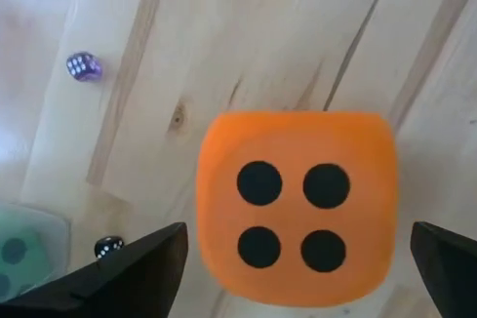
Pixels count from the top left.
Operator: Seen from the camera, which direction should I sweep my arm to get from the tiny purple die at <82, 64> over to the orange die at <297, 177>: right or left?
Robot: right
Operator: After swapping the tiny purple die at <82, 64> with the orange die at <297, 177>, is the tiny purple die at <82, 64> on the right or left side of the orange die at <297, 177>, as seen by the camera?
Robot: right
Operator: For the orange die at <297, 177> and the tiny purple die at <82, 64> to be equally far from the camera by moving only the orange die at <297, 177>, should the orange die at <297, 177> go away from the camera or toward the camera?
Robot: away from the camera
